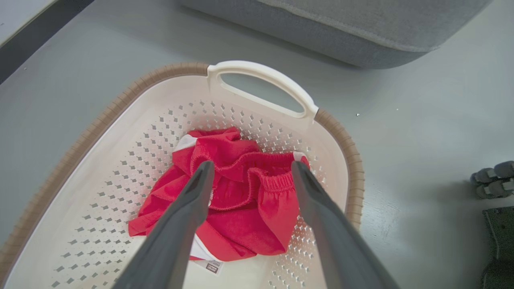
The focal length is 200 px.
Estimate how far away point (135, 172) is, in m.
0.25
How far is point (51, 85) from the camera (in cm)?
40.0
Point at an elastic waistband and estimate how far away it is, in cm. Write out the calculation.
Position in the image: (257, 182)
Edges: (244, 154), (258, 199)
Span in the image = √((258 - 244)² + (199 - 154)²) = 47 px
Real span ≈ 5.8 cm
Depth = focal length × real span / span in the image = 200 × 5.8 / 47 = 24.7 cm
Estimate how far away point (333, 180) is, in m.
0.19
